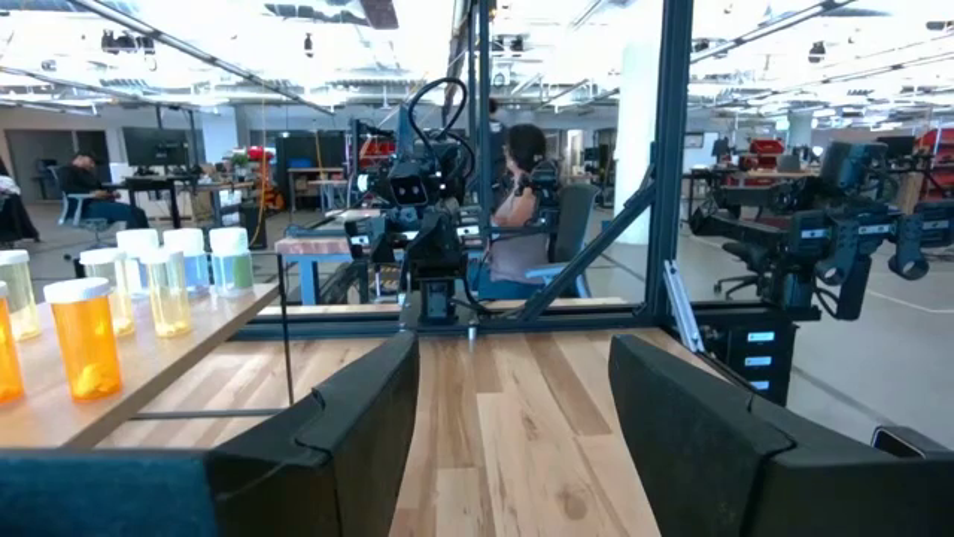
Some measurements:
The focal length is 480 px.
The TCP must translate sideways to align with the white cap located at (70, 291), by 22.0 cm left.
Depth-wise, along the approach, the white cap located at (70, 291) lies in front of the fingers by 12.9 cm.
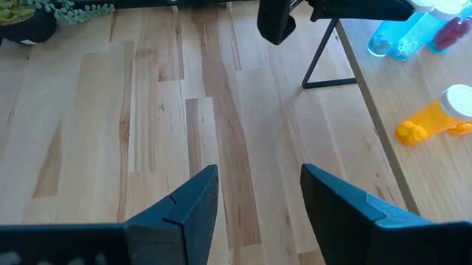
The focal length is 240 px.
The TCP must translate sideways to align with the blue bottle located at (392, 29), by 14.1 cm right.
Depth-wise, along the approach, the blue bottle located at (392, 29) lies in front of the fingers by 16.2 cm.
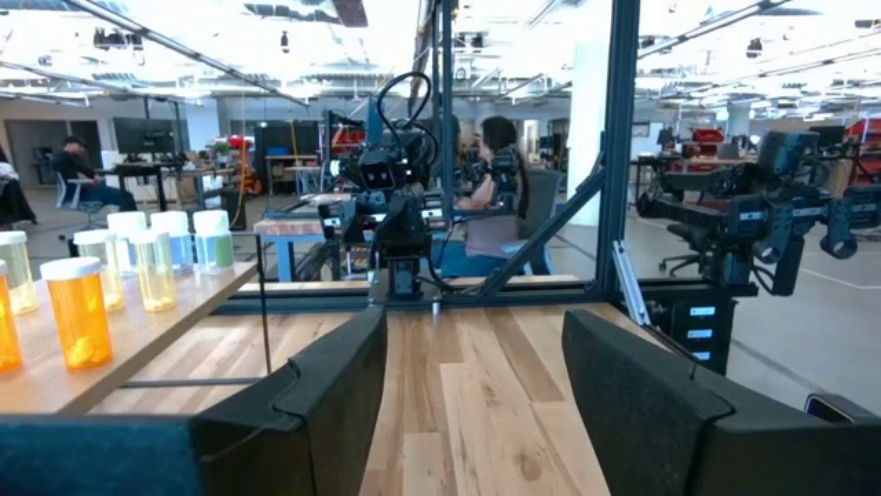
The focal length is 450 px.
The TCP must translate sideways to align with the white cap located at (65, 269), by 22.1 cm left.
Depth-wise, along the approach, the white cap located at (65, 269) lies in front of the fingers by 13.0 cm.
